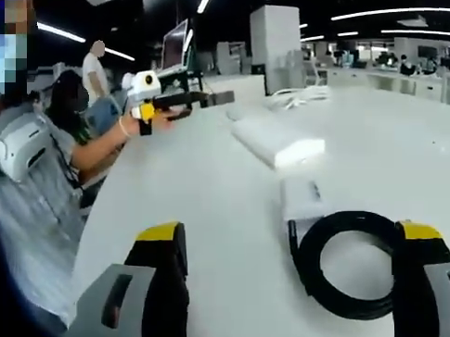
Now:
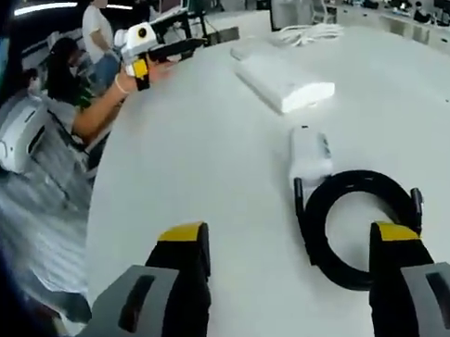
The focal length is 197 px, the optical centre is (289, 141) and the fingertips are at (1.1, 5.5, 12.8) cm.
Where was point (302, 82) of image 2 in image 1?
[294, 139]
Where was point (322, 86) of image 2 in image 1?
[313, 142]
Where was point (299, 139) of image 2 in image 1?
[290, 185]
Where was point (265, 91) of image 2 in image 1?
[259, 148]
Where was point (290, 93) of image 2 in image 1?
[283, 149]
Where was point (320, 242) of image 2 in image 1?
[315, 275]
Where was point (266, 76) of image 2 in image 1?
[260, 135]
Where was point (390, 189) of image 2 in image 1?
[382, 226]
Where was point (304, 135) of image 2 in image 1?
[296, 182]
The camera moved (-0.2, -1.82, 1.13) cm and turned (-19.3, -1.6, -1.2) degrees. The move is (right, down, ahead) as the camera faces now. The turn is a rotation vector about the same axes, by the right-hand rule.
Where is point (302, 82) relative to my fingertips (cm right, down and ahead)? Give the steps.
Match in image 1: (294, 139)
Lens distortion: too large to triangulate
Depth by eye ≈ 26.7 cm
Right of the camera ≈ 1.8 cm
Down from the camera ≈ -8.2 cm
Offset = (right, down, depth) - fingertips = (1.8, -8.2, 26.7) - (1.1, 5.5, 12.8) = (0.7, -13.7, 13.9) cm
Between the fingers? no
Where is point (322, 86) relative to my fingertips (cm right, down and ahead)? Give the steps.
Match in image 1: (313, 142)
Lens distortion: too large to triangulate
Depth by eye ≈ 26.4 cm
Right of the camera ≈ 4.6 cm
Down from the camera ≈ -7.7 cm
Offset = (right, down, depth) - fingertips = (4.6, -7.7, 26.4) - (1.1, 5.5, 12.8) = (3.5, -13.2, 13.6) cm
Between the fingers? no
